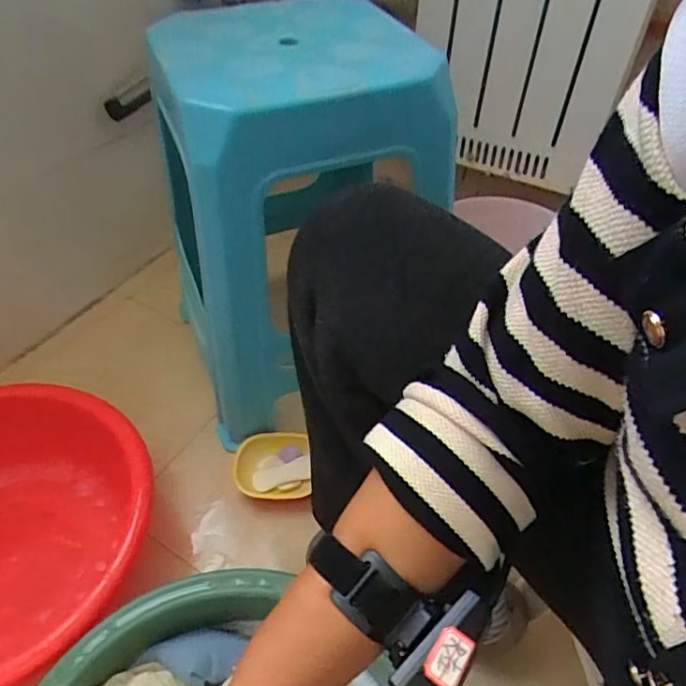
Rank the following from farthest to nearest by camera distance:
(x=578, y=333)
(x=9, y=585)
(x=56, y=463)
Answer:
1. (x=56, y=463)
2. (x=9, y=585)
3. (x=578, y=333)

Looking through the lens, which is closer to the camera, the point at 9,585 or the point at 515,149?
the point at 9,585

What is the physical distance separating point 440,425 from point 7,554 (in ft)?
2.097

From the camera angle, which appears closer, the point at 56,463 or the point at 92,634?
the point at 92,634

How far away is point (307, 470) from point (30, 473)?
1.244 feet

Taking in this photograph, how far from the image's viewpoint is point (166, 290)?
3.467ft

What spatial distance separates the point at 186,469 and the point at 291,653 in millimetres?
529

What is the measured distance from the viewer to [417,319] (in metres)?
0.364

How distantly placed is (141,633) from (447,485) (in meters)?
0.370

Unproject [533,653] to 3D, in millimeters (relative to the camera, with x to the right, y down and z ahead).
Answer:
(207, 338, 579)

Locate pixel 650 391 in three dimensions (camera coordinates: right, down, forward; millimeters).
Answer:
(113, 18, 198)

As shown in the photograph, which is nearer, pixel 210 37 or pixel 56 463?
pixel 210 37

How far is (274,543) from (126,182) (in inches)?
30.53

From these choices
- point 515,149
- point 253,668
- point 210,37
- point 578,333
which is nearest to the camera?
point 578,333

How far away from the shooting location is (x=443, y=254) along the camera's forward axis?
1.240 ft

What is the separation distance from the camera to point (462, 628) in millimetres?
292

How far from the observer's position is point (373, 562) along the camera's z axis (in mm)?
292

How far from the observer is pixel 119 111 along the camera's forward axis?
0.880 m

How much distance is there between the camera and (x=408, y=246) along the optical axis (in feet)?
1.246

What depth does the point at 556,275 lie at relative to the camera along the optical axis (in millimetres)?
251

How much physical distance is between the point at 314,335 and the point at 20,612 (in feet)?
1.767

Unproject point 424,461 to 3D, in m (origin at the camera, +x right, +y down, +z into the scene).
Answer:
(0.045, 0.066, 0.297)

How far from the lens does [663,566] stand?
0.209 metres
